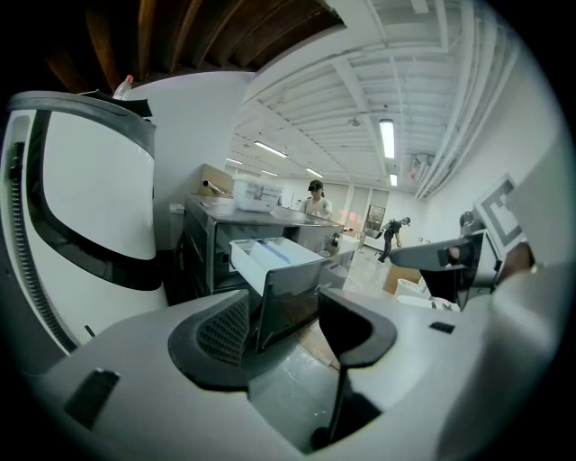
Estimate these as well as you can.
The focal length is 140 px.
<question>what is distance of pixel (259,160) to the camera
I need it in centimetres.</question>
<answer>Somewhere near 448.8 centimetres.</answer>
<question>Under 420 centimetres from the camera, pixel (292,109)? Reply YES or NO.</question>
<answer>YES.</answer>
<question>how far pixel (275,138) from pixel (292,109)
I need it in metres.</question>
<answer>It comes to 1.335 metres.</answer>
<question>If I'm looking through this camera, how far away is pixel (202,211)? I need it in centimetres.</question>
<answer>About 26.6 centimetres.</answer>
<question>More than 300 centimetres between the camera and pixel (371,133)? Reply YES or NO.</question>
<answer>NO.</answer>
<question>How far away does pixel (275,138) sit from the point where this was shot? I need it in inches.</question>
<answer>125.4 inches, roughly.</answer>
